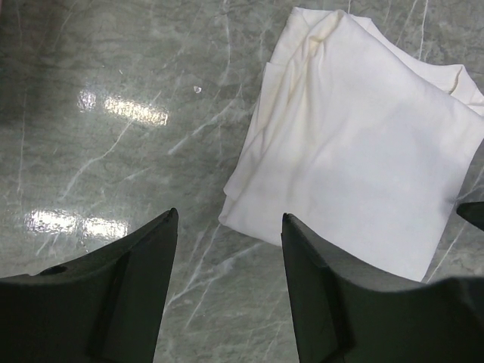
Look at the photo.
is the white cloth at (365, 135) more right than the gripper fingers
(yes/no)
yes
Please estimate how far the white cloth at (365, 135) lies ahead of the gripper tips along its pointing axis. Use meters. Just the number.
0.153
